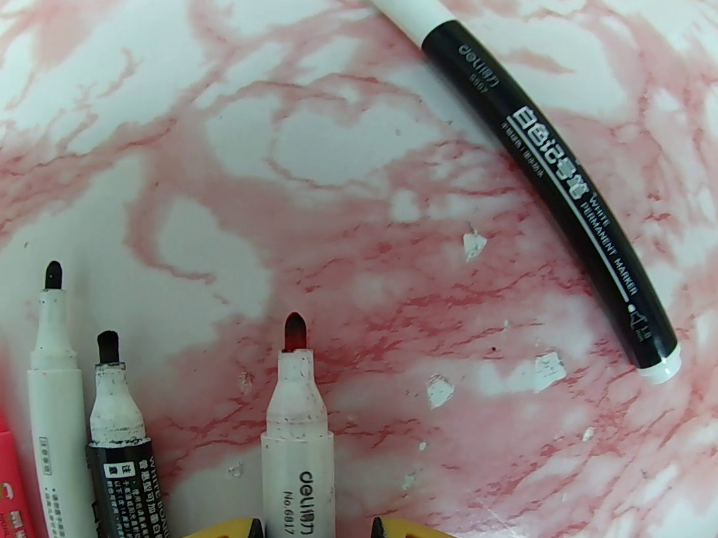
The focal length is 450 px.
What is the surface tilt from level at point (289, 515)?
10 degrees
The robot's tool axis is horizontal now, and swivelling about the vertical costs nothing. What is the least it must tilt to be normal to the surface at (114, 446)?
73 degrees
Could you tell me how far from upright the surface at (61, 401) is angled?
54 degrees
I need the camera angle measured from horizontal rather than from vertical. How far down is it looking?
78 degrees
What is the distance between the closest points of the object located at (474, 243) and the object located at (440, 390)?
2.8 cm
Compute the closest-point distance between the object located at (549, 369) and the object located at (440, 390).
2.2 cm
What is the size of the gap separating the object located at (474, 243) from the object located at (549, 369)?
3.0 cm
